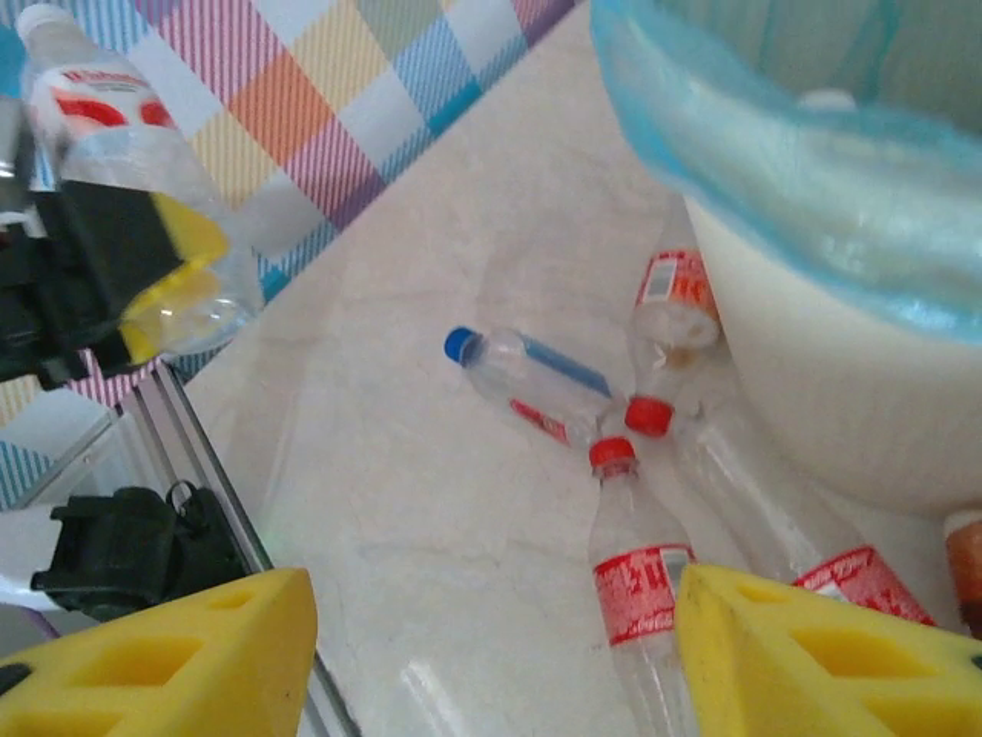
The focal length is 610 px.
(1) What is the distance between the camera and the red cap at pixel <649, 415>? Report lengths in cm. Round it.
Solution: 40 centimeters
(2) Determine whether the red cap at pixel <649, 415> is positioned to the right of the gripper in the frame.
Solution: yes
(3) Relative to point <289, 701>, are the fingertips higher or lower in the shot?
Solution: higher
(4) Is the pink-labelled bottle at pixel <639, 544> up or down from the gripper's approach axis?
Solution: down
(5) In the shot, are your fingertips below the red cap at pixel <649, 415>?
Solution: yes
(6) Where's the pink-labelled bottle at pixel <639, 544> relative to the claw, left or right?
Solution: right
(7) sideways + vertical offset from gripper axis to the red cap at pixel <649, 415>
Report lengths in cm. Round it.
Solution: right 11 centimeters, down 13 centimeters
